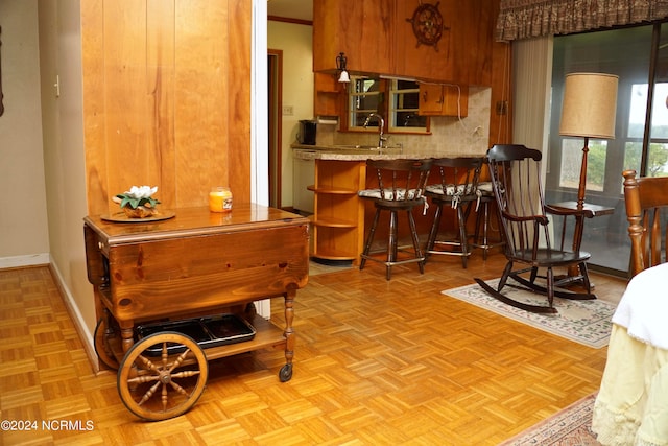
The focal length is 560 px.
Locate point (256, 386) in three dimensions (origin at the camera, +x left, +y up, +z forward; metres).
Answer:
(0.33, -0.70, 2.41)

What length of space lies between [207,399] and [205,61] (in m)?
1.50

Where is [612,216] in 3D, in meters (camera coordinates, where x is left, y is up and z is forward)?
(-2.18, 0.05, 4.42)

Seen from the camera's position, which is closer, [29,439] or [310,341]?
[29,439]

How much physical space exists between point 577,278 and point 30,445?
3338 millimetres

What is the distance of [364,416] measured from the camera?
7.13 feet

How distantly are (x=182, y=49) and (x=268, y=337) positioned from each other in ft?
4.42

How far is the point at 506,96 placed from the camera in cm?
505

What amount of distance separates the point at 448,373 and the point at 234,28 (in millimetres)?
1893

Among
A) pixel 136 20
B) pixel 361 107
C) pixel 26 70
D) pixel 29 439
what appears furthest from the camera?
pixel 361 107

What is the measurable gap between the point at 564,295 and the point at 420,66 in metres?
2.31

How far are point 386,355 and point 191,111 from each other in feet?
4.89

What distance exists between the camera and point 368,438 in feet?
6.61

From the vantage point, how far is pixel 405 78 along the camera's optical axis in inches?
196

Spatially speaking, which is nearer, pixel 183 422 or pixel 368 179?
pixel 183 422

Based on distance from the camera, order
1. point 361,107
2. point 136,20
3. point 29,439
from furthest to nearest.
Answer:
point 361,107, point 136,20, point 29,439

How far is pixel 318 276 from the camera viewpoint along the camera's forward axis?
4.21 meters

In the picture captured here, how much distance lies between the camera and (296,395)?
2336 mm

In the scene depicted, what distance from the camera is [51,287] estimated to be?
3.80 meters

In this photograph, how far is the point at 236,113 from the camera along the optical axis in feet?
8.98

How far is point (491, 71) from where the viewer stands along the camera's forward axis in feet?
17.0

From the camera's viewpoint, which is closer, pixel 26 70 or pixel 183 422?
pixel 183 422

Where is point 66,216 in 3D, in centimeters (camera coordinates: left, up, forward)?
(152, 4, 320)
